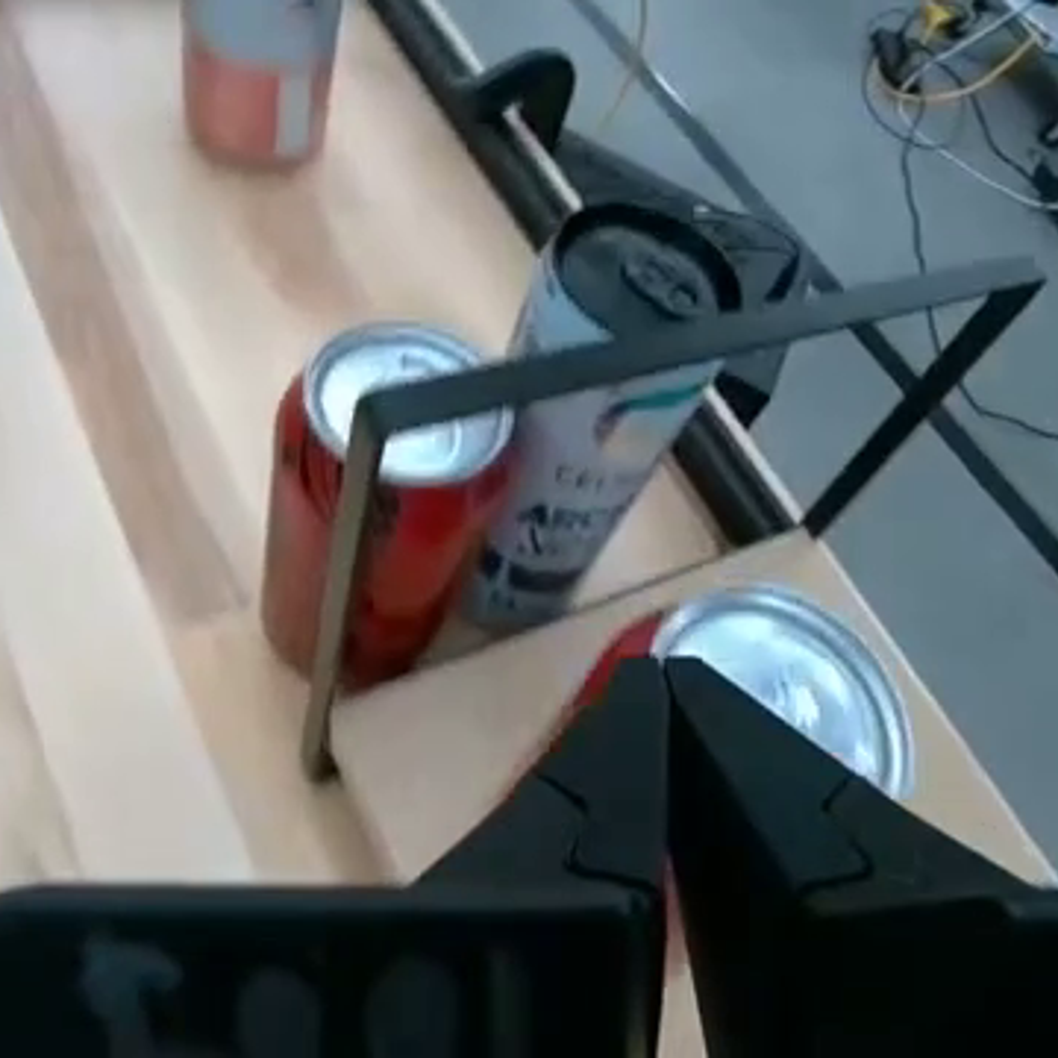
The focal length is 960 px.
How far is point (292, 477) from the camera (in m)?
0.244
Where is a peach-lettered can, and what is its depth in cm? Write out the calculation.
Position in the image: (257, 77)
Endpoints: (186, 83), (330, 83)
Size in pixels = 330 - 186 = 144 px
Actual size: about 6.2 cm
Depth = focal length * actual size / size in pixels = 960 * 6.2 / 144 = 41.3 cm
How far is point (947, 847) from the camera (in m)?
0.064
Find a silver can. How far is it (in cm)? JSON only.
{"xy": [865, 736], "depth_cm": 17.3}
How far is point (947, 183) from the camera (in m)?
2.371
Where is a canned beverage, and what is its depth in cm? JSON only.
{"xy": [448, 459], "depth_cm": 24.1}
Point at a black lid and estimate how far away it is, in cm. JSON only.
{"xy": [642, 268], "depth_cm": 25.3}
